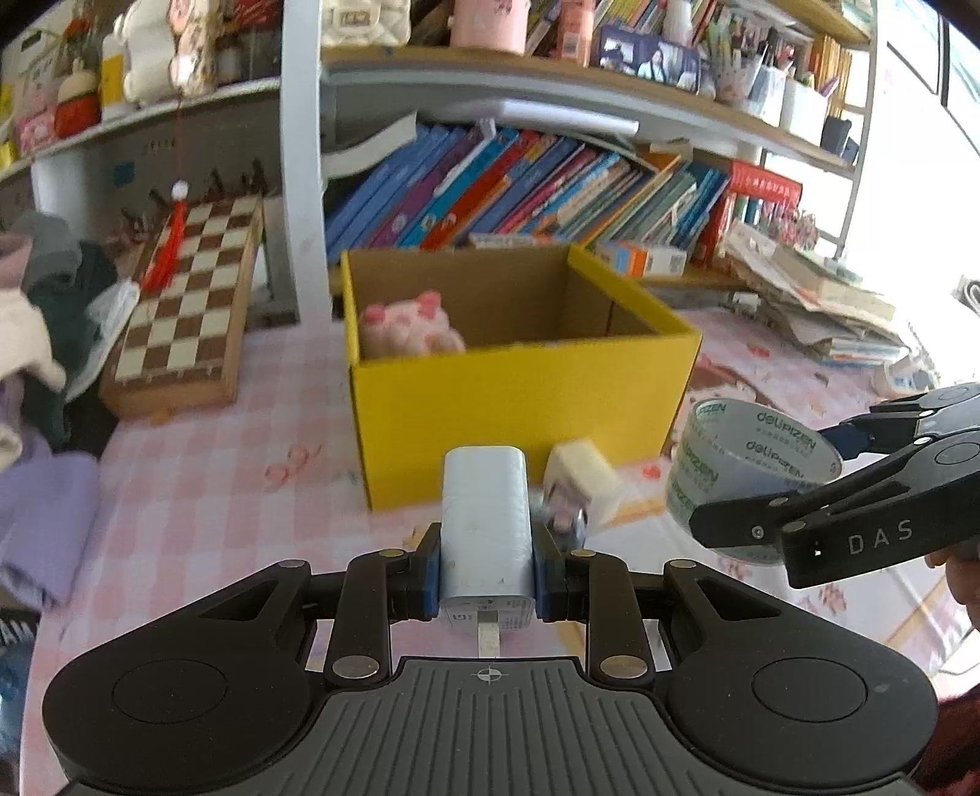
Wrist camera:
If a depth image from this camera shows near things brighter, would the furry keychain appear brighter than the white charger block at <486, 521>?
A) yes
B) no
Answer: B)
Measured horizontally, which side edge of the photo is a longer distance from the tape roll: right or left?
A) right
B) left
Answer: B)
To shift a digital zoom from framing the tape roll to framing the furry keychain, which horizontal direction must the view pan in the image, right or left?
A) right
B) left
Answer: B)
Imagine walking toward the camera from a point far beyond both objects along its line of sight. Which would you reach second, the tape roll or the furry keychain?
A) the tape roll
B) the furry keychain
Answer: A)
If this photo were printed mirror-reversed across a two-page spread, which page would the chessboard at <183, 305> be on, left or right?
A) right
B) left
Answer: A)
